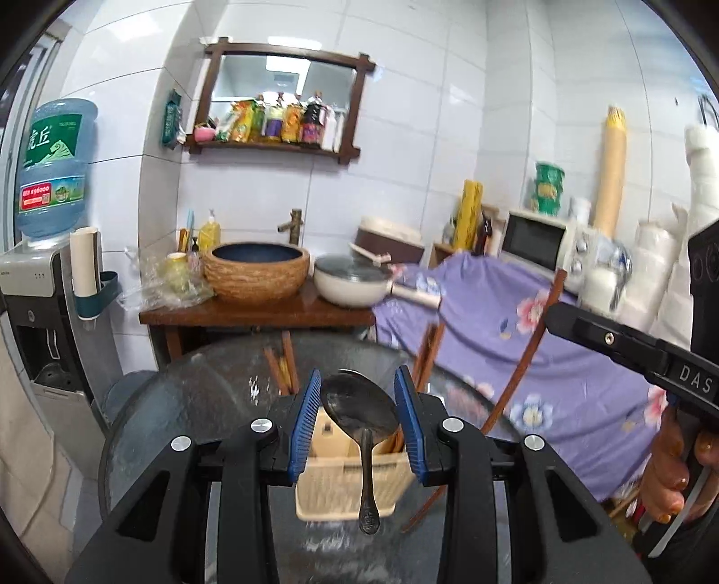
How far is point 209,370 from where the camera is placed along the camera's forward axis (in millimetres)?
523

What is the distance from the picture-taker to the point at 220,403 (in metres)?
0.446

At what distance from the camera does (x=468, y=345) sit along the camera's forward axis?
34.37 inches

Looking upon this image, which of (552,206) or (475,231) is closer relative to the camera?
(552,206)

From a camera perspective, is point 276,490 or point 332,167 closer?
point 276,490

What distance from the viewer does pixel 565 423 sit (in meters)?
0.571

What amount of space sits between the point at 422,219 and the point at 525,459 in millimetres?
1419

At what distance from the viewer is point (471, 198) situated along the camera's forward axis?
1197mm

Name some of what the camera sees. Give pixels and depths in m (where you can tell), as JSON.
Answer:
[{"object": "water dispenser", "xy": [41, 315]}, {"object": "purple floral cloth", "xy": [517, 324], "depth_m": 0.864}, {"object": "round glass table", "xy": [202, 387]}, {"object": "wooden stand", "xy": [252, 315], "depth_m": 0.795}, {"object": "microwave", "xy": [535, 243], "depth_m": 0.931}, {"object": "dark metal spoon", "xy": [360, 411], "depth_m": 0.126}]

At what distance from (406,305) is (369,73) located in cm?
109.9

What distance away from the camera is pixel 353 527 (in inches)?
10.79

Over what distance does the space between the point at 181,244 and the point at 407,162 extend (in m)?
1.107

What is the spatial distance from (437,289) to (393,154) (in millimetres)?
711

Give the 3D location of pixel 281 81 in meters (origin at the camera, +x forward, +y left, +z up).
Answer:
(0.890, 0.339, 0.975)

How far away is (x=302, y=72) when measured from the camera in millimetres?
895

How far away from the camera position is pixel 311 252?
1.249m

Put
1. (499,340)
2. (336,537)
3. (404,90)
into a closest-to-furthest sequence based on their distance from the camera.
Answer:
(336,537)
(499,340)
(404,90)

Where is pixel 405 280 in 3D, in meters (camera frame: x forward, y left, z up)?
(1.002, -0.169, 0.081)
